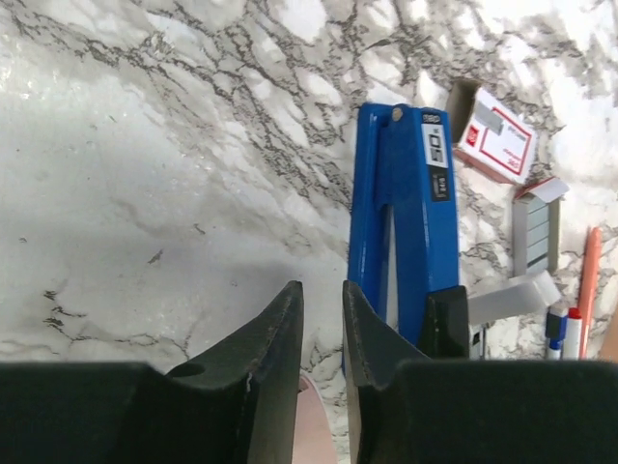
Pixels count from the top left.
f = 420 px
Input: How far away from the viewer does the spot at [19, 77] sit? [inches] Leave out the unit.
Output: 5.3
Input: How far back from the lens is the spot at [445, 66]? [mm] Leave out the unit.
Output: 225
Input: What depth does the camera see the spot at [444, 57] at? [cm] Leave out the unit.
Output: 22.3
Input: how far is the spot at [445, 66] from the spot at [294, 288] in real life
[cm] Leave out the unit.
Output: 16.2
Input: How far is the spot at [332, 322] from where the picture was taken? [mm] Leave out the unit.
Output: 217
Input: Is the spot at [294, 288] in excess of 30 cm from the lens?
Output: No
